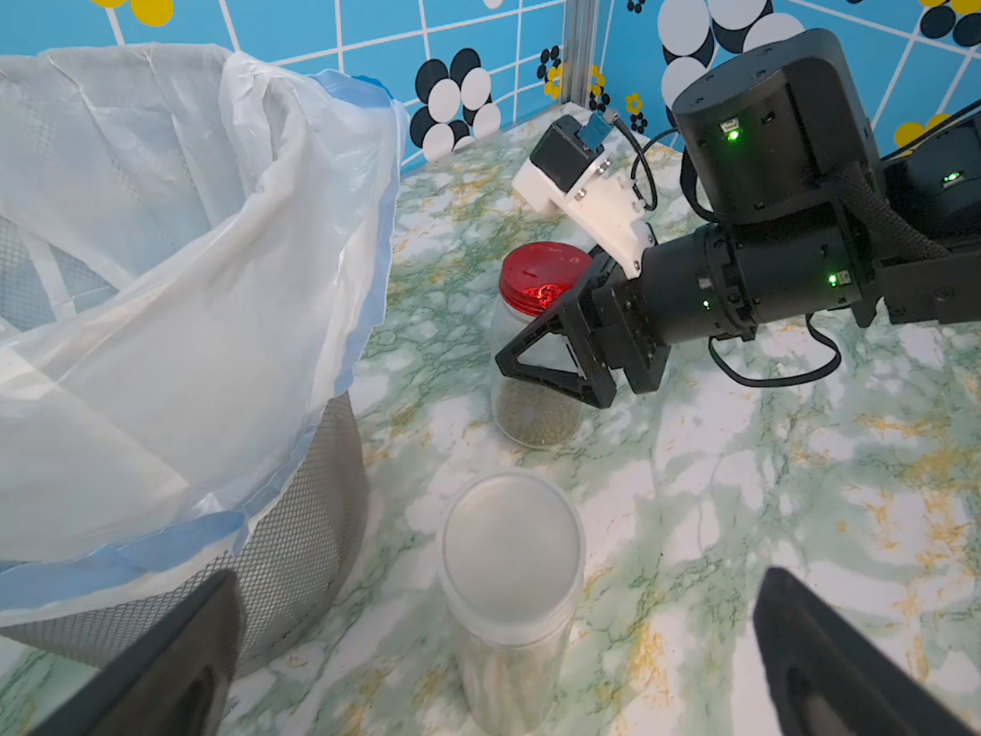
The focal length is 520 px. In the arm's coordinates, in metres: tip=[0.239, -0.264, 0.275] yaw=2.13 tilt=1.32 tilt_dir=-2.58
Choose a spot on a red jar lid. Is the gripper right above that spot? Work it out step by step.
Red jar lid: pixel (543, 272)
Going straight down, the gripper lands: below the picture
Error right in the picture ≈ 0.036 m
Error up in the picture ≈ 0.232 m
Picture right, in the arm's axes = (cos(yaw), sin(yaw)) = (cos(2.13), sin(2.13)) = (-0.531, 0.848)
Picture up, in the arm's axes = (-sin(yaw), cos(yaw)) = (-0.848, -0.531)
Move = error right × picture right + error up × picture up = 0.036 × (-0.531, 0.848) + 0.232 × (-0.848, -0.531) = (-0.216, -0.093) m
Goal = tip + move = (0.239, -0.264) + (-0.216, -0.093) = (0.023, -0.357) m
Length of the move = √((-0.216)² + (-0.093)²) = 0.235 m
Lined up (within 0.02 m)? 0.235 ≥ 0.02, so no
